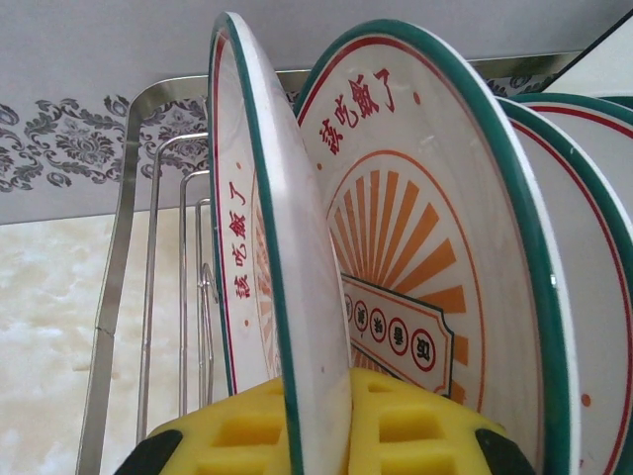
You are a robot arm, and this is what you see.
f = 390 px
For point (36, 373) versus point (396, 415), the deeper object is point (36, 373).
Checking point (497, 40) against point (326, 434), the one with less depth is point (326, 434).
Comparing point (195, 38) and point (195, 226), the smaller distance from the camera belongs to point (195, 38).
